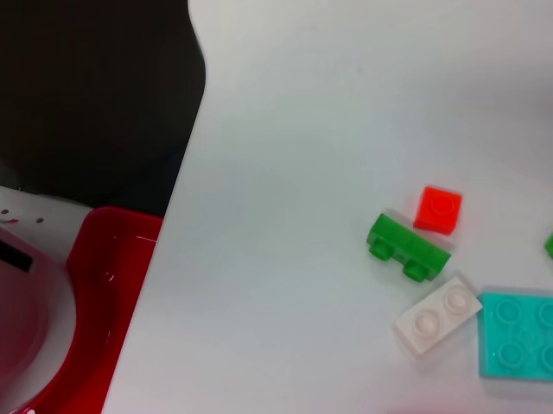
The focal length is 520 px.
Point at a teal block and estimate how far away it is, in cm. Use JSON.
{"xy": [515, 323], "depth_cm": 20.1}
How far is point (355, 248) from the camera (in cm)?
22.1
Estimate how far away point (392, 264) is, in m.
0.22
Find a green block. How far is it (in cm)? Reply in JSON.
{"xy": [392, 241], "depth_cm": 20.8}
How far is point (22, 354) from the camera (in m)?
0.58
